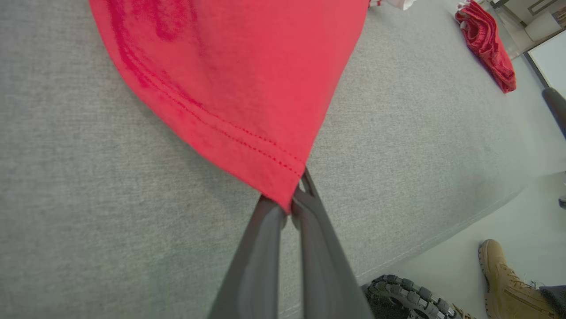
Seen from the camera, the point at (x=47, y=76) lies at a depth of 4.1in.
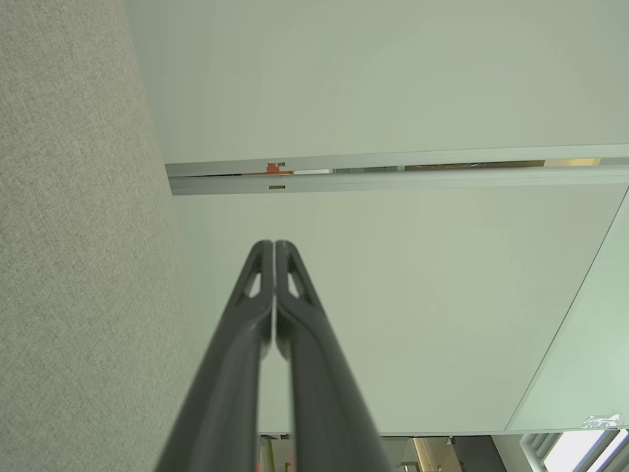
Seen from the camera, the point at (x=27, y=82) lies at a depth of 6.8in.
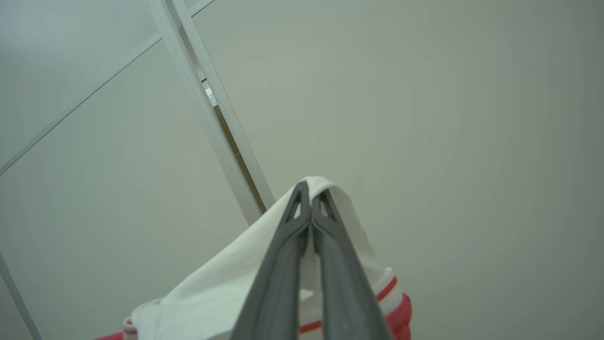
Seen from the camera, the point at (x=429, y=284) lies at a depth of 18.3in.
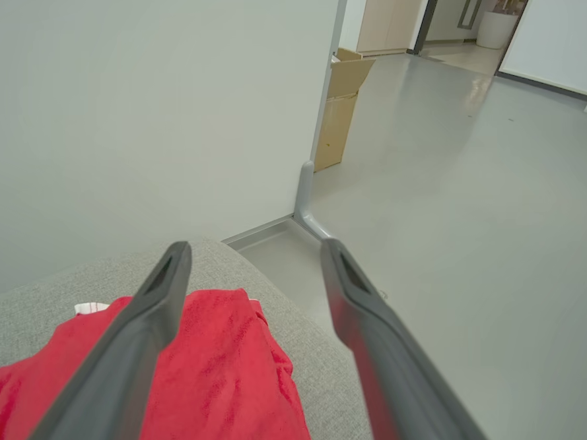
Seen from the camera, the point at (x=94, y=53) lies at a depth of 17.6in.
